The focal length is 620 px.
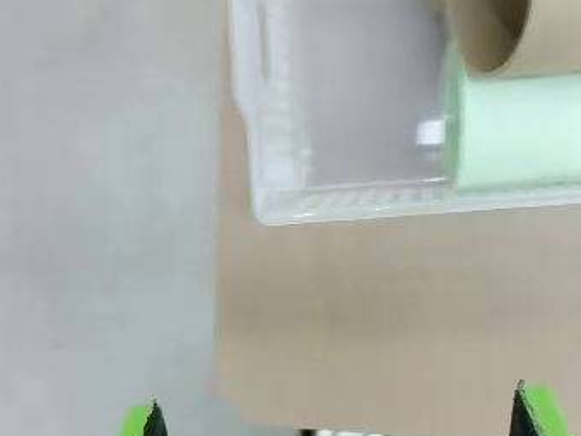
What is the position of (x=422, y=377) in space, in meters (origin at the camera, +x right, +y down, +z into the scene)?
(0.090, 0.109, 0.409)

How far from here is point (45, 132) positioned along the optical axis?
57.56 inches

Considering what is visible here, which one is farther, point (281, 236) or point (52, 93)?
point (52, 93)

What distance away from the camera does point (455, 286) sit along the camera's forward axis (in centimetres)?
39.9

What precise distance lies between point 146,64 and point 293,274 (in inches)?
43.70

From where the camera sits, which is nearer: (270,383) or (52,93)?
(270,383)

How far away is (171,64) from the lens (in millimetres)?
1386

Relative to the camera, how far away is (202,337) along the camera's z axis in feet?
4.67

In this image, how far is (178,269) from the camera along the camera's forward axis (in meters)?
1.42

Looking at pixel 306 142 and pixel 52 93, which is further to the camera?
pixel 52 93

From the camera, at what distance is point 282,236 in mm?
420

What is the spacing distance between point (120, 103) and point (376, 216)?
115.1 centimetres

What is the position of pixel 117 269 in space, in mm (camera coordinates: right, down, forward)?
(-418, 122, 1450)

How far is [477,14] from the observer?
0.30m

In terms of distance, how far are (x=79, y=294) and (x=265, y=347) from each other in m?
1.17

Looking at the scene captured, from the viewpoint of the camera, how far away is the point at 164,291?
1.43 meters

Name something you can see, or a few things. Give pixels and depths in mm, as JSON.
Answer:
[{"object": "basket", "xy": [289, 45], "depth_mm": 407}]

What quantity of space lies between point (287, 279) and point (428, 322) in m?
0.10
